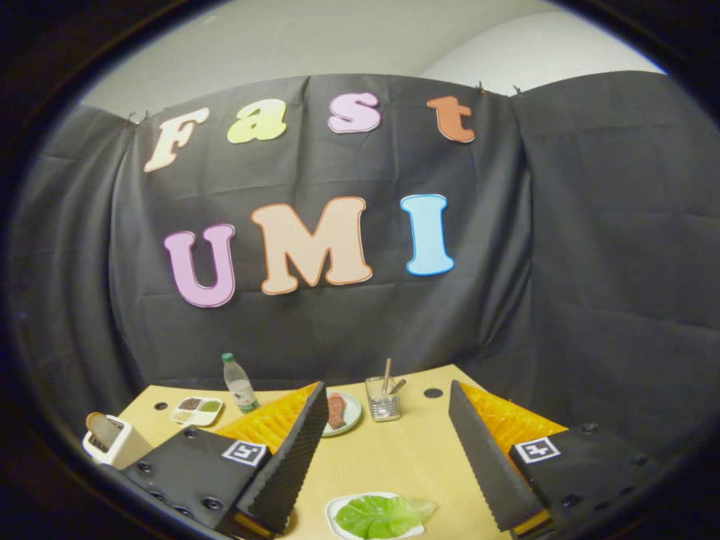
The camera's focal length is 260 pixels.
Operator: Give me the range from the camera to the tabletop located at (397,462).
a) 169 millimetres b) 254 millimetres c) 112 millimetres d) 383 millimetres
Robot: d)
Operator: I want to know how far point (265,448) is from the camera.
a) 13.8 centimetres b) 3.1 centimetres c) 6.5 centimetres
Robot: c)
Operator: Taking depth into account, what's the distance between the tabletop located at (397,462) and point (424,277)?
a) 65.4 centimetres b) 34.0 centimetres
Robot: a)
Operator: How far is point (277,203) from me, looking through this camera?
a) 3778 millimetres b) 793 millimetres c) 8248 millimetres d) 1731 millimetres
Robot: b)
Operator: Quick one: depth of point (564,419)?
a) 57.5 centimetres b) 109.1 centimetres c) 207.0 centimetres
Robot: a)
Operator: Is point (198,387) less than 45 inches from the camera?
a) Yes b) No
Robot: a)
